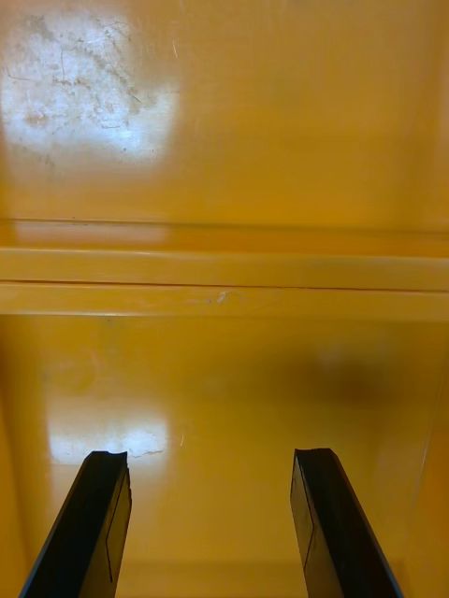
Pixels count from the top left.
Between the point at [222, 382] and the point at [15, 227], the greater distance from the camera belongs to the point at [222, 382].
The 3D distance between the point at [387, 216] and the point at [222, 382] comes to one hundred forty-eight millimetres.
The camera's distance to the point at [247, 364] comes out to two hundred forty-four millimetres.
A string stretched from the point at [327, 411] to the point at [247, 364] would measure sixty-eight millimetres.
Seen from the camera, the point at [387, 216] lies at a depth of two hundred eighteen millimetres.
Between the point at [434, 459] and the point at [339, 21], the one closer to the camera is the point at [339, 21].
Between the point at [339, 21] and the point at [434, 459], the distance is two hundred ninety millimetres.
